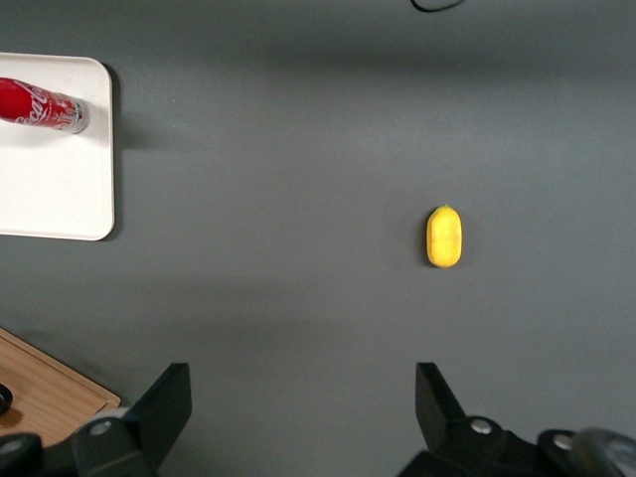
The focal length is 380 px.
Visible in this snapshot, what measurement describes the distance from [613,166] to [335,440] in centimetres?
59.9

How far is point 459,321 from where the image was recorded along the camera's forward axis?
1.937 ft

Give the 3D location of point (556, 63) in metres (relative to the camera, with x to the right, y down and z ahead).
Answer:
(0.327, -0.247, 0.532)

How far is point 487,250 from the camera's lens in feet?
1.880

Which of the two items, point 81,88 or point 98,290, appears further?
point 98,290

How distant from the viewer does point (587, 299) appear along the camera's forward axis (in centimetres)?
57.8

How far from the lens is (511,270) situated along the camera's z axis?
1.890ft

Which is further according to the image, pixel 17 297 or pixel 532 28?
pixel 17 297

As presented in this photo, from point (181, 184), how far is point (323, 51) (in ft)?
0.933

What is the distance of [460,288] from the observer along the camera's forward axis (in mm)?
583

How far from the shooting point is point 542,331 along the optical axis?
0.588 meters

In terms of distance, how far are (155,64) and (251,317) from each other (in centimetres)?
40.3

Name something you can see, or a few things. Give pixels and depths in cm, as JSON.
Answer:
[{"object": "tray", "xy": [55, 188], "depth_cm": 58.3}]

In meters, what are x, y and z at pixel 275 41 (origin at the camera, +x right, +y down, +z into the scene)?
(-0.067, -0.281, 0.541)

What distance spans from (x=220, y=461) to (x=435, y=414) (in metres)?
0.659

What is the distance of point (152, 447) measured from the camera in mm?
112

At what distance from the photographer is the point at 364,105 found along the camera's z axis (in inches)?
21.64
